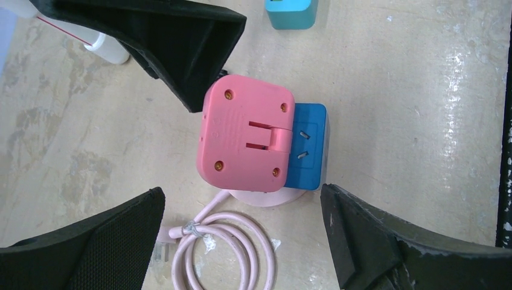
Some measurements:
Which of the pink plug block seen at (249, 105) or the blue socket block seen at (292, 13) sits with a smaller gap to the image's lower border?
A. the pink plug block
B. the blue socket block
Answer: A.
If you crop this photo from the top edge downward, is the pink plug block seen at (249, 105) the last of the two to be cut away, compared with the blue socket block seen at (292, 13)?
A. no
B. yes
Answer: B.
